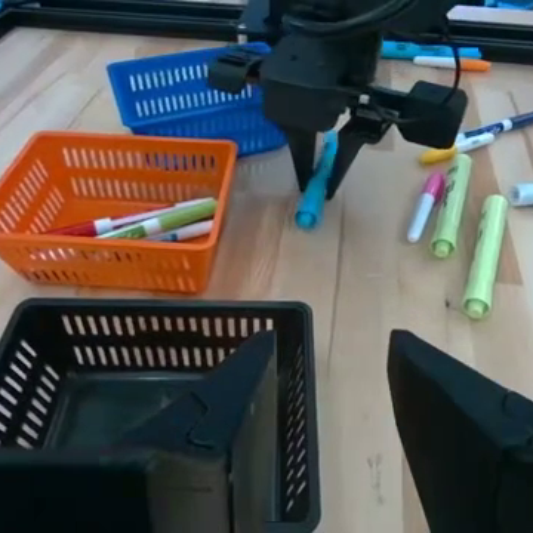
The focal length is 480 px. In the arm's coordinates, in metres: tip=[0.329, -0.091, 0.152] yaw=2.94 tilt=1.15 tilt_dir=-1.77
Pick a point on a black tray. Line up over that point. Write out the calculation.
Black tray: at (125, 387)
Going straight down, the gripper lands at: (320, 519)
Error right in the picture ≈ -0.107 m
Error up in the picture ≈ 0.086 m
Picture right, in the arm's axes = (cos(yaw), sin(yaw)) = (cos(2.94), sin(2.94)) = (-0.980, 0.200)
Picture up, in the arm's axes = (-sin(yaw), cos(yaw)) = (-0.200, -0.980)
Move = error right × picture right + error up × picture up = -0.107 × (-0.980, 0.200) + 0.086 × (-0.200, -0.980) = (0.088, -0.106) m
Target = tip + move = (0.329, -0.091) + (0.088, -0.106) = (0.417, -0.197) m
Length of the move = √(0.088² + (-0.106)²) = 0.138 m
Lined up to begin with (within 0.02 m)? 0.138 ≥ 0.02, so no
